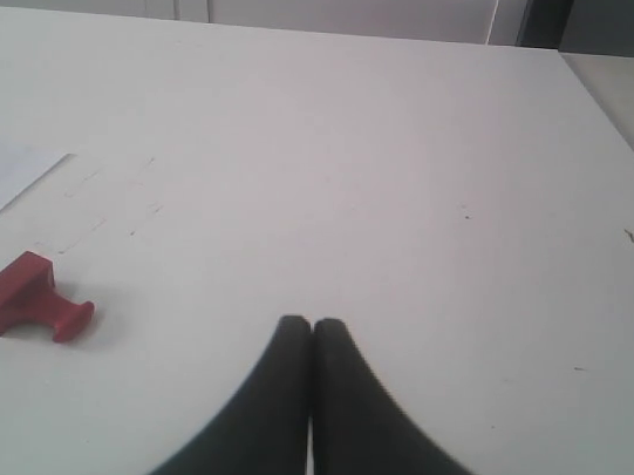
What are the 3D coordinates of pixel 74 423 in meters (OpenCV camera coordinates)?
(-0.116, 0.088, 0.283)

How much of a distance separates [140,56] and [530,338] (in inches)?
19.16

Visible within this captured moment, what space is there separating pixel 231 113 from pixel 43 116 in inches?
6.41

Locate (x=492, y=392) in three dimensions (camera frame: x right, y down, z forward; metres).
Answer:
(0.090, 0.079, 0.303)

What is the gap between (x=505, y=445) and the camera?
0.922ft

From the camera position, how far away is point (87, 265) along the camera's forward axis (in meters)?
0.365

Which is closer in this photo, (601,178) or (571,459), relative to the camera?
(571,459)

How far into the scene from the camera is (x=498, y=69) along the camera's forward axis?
0.618 meters

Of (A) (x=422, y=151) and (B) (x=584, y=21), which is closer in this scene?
(A) (x=422, y=151)

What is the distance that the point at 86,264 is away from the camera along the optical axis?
366mm

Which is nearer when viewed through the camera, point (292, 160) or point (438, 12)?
point (292, 160)

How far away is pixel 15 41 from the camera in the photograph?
2.063 feet

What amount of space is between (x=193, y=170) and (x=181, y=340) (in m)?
0.168

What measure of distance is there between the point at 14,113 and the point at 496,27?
0.583 meters

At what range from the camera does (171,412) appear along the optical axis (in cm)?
28.8

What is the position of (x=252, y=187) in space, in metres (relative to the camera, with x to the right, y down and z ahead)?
(-0.049, -0.038, 0.434)

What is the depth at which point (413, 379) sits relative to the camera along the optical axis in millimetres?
308

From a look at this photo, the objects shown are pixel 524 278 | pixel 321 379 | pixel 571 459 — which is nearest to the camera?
pixel 321 379

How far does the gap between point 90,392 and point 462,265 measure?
0.229m

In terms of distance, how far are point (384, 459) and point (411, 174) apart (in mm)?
401

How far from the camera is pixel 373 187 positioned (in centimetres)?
44.0

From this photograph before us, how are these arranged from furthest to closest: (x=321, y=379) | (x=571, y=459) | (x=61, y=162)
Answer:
1. (x=61, y=162)
2. (x=571, y=459)
3. (x=321, y=379)

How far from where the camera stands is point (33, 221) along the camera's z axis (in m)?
0.398
